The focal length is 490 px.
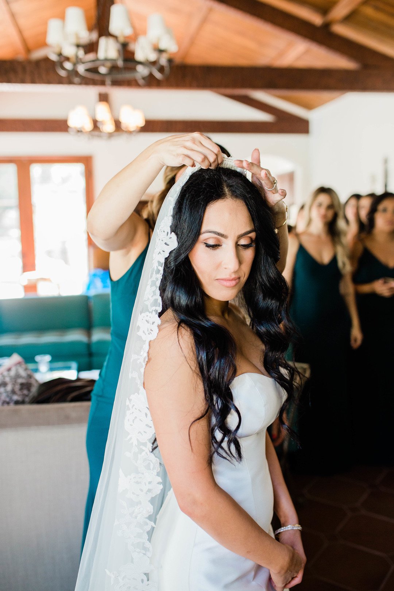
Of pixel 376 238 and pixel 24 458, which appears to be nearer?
pixel 24 458

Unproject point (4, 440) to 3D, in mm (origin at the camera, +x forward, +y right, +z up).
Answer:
(1849, -724, -547)

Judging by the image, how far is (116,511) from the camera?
1.15 metres

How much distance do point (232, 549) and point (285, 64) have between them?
728 cm

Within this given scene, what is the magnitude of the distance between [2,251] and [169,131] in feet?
12.4

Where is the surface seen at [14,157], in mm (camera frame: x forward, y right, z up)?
(8844, -3278, 2491)

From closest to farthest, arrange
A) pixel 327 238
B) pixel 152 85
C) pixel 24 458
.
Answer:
pixel 24 458
pixel 327 238
pixel 152 85

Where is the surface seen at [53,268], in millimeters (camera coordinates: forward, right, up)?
(9242, -2692, 511)

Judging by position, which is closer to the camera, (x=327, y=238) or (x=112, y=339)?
(x=112, y=339)

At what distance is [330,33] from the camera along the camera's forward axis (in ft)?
18.6

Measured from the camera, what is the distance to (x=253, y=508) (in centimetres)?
116

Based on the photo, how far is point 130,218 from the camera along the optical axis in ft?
4.61

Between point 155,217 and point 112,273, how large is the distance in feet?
0.74

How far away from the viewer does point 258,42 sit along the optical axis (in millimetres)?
6695

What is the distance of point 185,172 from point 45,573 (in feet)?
5.47

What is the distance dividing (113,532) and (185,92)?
29.6ft

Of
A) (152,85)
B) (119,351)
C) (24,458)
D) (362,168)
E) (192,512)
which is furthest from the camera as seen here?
(362,168)

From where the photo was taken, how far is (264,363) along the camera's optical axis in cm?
124

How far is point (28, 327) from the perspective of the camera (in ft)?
16.4

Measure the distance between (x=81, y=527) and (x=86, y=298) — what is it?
135 inches

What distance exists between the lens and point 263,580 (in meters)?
1.18

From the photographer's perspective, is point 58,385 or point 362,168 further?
point 362,168

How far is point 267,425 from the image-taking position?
1.16 metres
